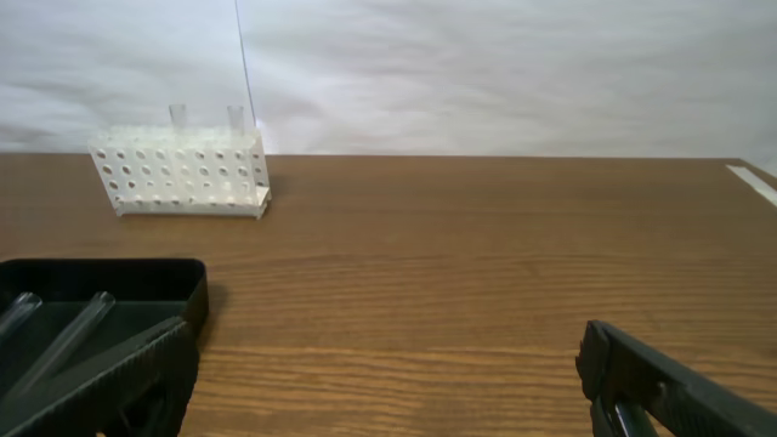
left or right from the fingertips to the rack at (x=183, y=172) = left
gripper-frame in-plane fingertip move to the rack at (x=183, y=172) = left: 24.0 cm, down: 9.2 cm
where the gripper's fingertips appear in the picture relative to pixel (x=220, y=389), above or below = above
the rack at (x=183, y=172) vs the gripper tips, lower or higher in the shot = higher
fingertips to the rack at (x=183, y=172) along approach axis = 35.0 cm
